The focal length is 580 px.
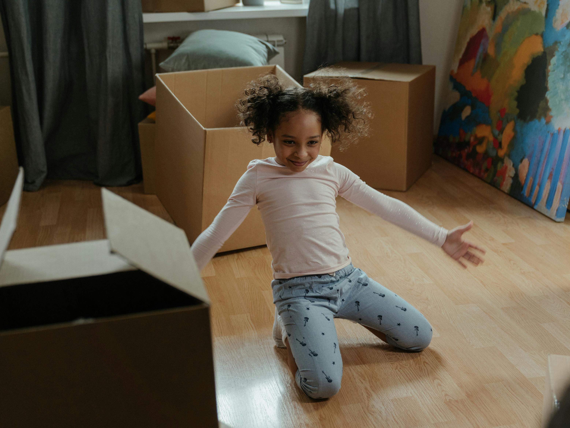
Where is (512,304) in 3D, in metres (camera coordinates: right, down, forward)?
(0.64, 0.26, 1.61)

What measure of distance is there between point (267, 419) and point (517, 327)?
72 centimetres

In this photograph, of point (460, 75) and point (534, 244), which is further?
point (460, 75)

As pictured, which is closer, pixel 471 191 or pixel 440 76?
pixel 471 191

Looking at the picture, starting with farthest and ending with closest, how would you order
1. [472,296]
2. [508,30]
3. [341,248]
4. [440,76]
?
1. [440,76]
2. [508,30]
3. [472,296]
4. [341,248]

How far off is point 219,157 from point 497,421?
104 centimetres

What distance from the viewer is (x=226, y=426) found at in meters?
0.58

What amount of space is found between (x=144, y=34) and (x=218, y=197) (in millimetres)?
1192

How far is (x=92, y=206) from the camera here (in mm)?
2376

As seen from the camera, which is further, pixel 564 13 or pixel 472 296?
pixel 564 13

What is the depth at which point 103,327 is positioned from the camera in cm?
44

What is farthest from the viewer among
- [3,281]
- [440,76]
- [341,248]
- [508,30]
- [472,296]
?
[440,76]

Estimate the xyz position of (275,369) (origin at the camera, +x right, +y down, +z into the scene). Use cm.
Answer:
(-2, 37, 137)

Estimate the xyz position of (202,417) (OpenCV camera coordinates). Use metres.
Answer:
(-0.07, 0.17, 0.49)

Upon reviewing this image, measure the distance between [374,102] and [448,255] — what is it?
1.10 m

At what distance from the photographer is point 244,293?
5.61ft

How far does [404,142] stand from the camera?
238 centimetres

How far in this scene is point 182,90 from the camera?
2.22m

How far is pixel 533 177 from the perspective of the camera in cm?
225

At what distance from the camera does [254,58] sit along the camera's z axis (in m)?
2.36

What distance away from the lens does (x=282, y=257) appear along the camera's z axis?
1358 millimetres

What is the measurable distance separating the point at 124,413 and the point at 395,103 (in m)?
2.04

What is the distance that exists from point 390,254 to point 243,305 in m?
0.56
